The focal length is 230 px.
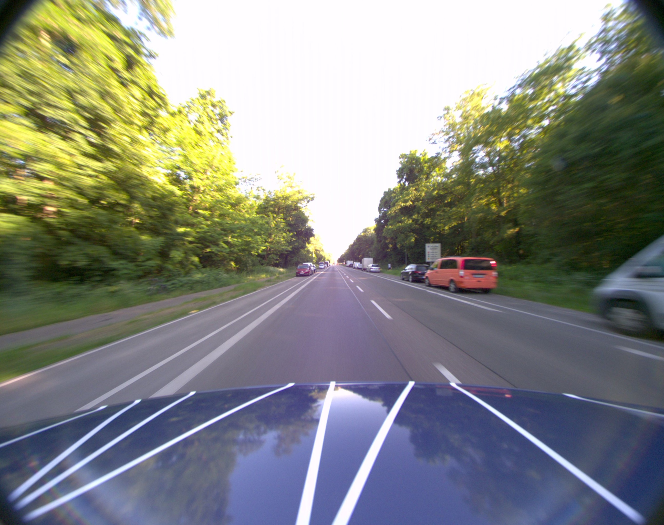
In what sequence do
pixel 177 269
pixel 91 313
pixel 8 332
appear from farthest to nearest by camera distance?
pixel 177 269 > pixel 91 313 > pixel 8 332

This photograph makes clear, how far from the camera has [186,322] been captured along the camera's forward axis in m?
7.22

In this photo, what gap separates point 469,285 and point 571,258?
742cm

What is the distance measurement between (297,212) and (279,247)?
1067 centimetres

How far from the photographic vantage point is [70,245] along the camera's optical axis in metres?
10.3

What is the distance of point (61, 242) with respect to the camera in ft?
38.2

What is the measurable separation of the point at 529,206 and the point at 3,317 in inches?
824

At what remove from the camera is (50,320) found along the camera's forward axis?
7352 millimetres

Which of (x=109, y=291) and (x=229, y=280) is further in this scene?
(x=229, y=280)

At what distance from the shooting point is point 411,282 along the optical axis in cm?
1820

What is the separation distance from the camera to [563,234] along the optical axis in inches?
542

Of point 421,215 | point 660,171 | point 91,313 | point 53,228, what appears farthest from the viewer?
point 421,215

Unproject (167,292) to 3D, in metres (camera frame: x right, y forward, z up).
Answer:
(-9.15, 12.89, -1.52)

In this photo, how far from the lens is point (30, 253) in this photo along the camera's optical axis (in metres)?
8.12

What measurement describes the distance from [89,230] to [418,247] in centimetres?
3768

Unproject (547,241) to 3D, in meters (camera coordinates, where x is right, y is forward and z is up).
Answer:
(15.69, 17.07, 1.73)

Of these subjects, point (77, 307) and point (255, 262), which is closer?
point (77, 307)

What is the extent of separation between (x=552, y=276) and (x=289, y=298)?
49.6 ft

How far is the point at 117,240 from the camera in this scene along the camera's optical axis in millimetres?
11364

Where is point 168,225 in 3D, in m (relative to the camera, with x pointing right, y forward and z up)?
(-9.77, 13.83, 2.33)

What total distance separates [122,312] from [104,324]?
1.97 meters

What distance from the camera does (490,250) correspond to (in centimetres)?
3111

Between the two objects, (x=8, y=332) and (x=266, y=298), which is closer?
(x=8, y=332)
